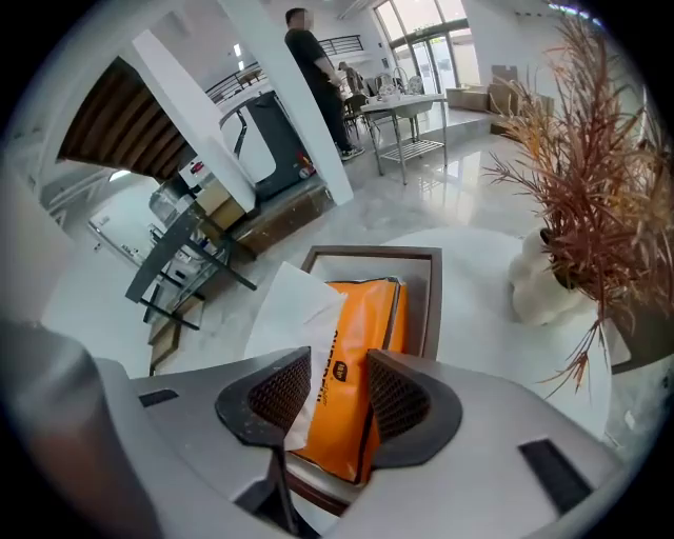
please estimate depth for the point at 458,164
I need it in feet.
It's about 5 ft away.

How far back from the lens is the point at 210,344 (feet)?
That's 4 ft.

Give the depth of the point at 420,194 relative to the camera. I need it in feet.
About 4 ft.

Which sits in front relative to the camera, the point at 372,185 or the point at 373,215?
That's the point at 373,215.

